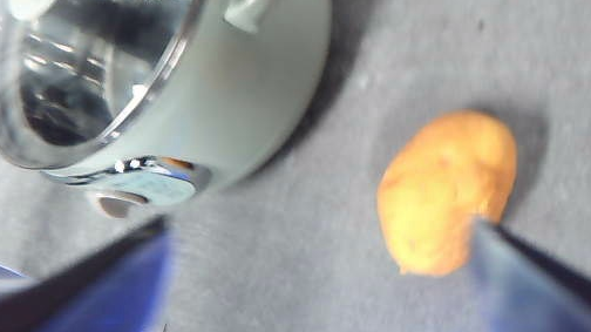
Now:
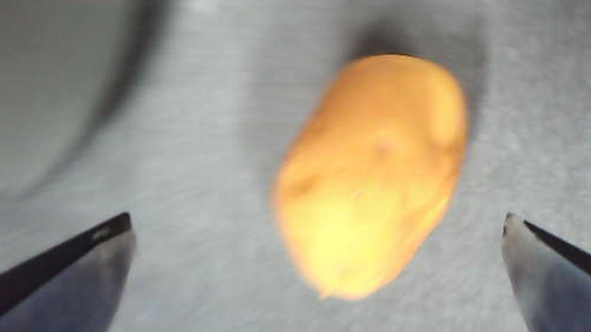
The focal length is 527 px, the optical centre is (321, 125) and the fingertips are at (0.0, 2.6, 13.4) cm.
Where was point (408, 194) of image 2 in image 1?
[457, 191]
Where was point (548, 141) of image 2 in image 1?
out of view
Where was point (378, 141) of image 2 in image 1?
[442, 154]
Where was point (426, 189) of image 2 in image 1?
[469, 189]
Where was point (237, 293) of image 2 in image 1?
[352, 280]
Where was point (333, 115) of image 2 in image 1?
[418, 140]
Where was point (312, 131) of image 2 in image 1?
[403, 150]
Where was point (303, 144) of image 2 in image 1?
[397, 158]
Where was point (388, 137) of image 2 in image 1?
[449, 153]
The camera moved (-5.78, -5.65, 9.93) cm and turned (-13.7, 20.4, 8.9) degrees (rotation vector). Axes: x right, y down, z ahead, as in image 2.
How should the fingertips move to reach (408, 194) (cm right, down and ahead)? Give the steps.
In image 1: (457, 191)
Lens distortion: small
Corrected for the turn = (457, 191) rotated by (13.7, -20.4, -8.9) degrees = (265, 57)
Shift in x = 265 - 408 = -143 px
Pixels from centre = 265 - 321 = -56 px
Depth = (focal length * move right - pixels from centre * move ahead) / shift = (527 * (-5.78) - (-56) * 9.93) / (-143) = (-3046.06 - (-556.08)) / (-143) = -2489.98 / (-143) = 17.4 cm
Right of the camera = (x - centre x) * depth / focal length = (408 - 321) * 17.4 / 527 = 2.9 cm
Down from the camera = (y - centre y) * depth / focal length = (194 - 125) * 17.4 / 527 = 2.3 cm
Offset = (right, down, depth) - fingertips = (2.9, 2.3, 17.4) - (0.0, 2.6, 13.4) = (2.9, -0.3, 4.0) cm
Between the fingers? no
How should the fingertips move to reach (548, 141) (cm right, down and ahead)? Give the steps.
In image 1: out of view, so can't triangulate
Depth by eye ≈ 21.5 cm
Right of the camera = (x - centre x) * depth / focal length = (548 - 321) * 21.5 / 527 = 9.3 cm
Down from the camera = (y - centre y) * depth / focal length = (141 - 125) * 21.5 / 527 = 0.7 cm
Offset = (right, down, depth) - fingertips = (9.3, 0.7, 21.5) - (0.0, 2.6, 13.4) = (9.3, -1.9, 8.1) cm
Between the fingers? no
